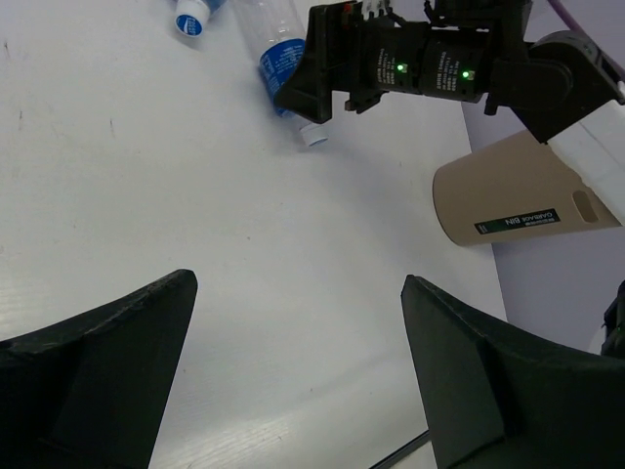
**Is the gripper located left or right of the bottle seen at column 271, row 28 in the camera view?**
Right

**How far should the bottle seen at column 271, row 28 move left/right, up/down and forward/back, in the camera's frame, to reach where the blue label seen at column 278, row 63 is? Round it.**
Right: 1 cm / down: 4 cm / back: 0 cm

